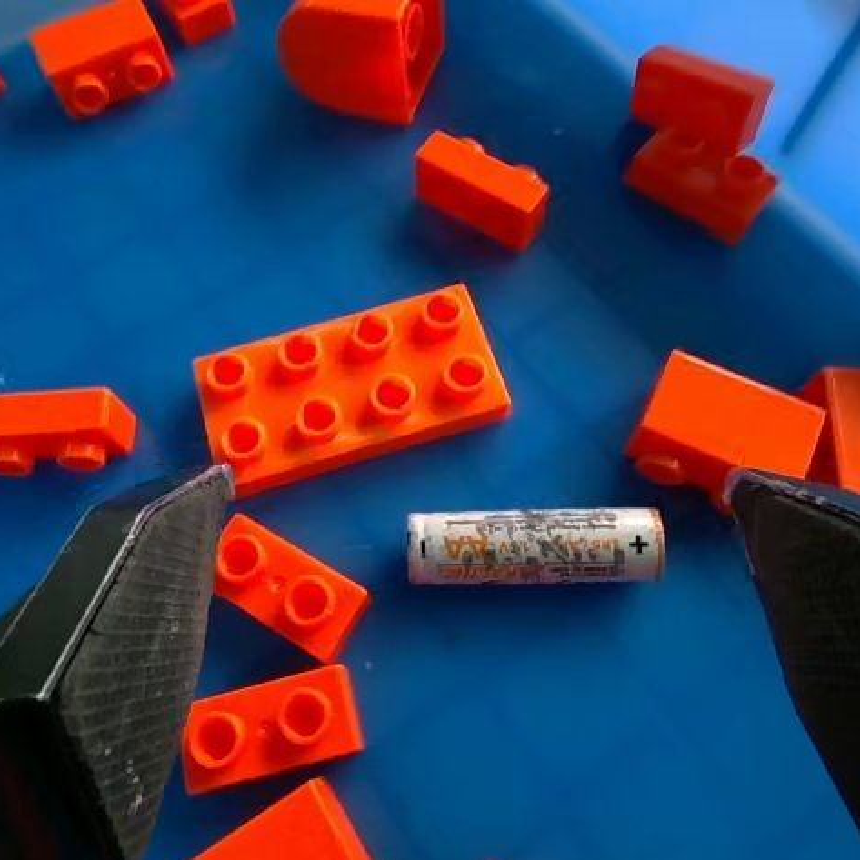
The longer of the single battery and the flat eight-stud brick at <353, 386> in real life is the flat eight-stud brick.
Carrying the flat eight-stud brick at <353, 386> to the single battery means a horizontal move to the right in the frame.
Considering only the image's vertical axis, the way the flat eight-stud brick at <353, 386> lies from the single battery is up.
